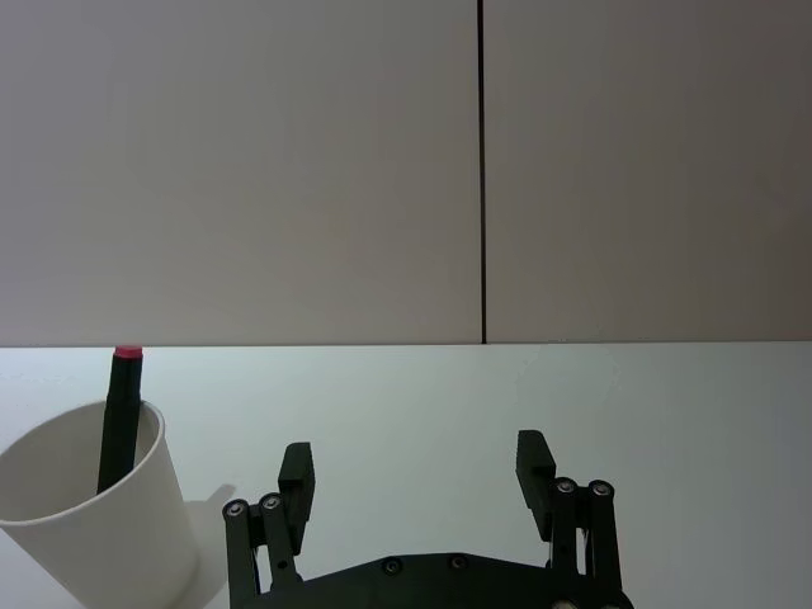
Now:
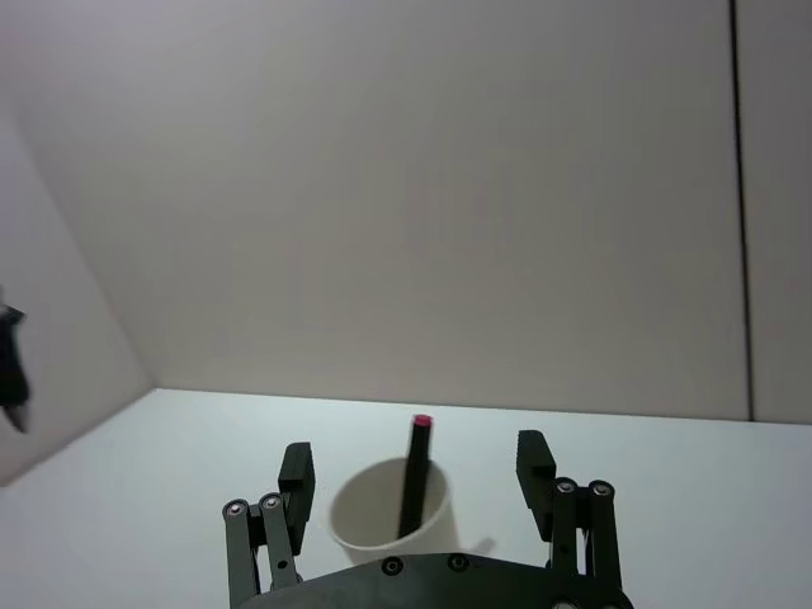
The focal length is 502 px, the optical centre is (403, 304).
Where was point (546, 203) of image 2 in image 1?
[335, 125]
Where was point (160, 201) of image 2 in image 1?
out of view
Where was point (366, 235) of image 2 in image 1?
[123, 151]
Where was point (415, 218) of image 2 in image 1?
[185, 133]
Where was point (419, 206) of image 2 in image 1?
[189, 117]
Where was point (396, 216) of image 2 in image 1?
[161, 128]
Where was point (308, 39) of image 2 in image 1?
out of view
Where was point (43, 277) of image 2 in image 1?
out of view
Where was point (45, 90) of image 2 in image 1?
out of view
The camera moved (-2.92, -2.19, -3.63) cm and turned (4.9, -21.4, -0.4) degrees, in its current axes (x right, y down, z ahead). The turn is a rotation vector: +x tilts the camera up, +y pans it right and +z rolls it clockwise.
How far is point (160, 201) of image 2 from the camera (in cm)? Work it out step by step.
Same point in image 1: out of view, so can't triangulate
Depth by eye ≈ 69.1 cm
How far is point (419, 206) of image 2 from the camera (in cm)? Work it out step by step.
Same point in image 1: (189, 117)
Lens distortion: small
Corrected for the turn = (189, 117) rotated by (-4.9, 21.4, 0.4) degrees = (392, 177)
Disparity in y = 177 - 206 = -29 px
Pixels from centre = 177 - 304 = -127 px
Depth = (focal length × move down - pixels from centre × move ahead) / disparity = (502 × (-2.19) - (-127) × (-3.63)) / (-29) = (-1099.38 - 461.01) / (-29) = -1560.39 / (-29) = 53.8 cm
